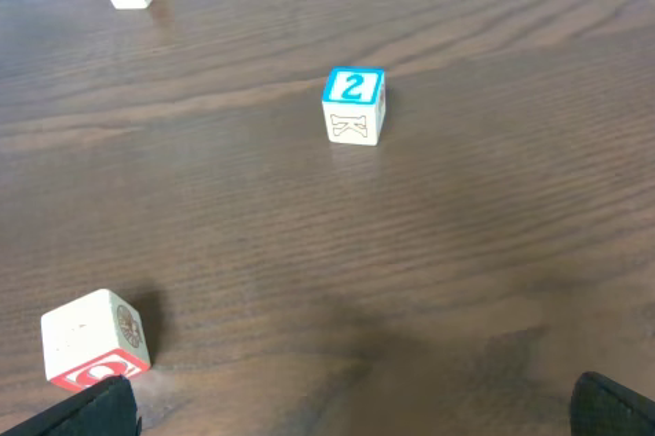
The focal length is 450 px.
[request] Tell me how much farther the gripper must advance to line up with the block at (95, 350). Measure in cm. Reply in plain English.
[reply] 7.2 cm along the approach axis.
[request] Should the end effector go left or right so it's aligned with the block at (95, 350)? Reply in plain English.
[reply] That's left.
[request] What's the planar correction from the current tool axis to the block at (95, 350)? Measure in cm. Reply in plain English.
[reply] You'd move 10.1 cm to the left and 4.1 cm down.
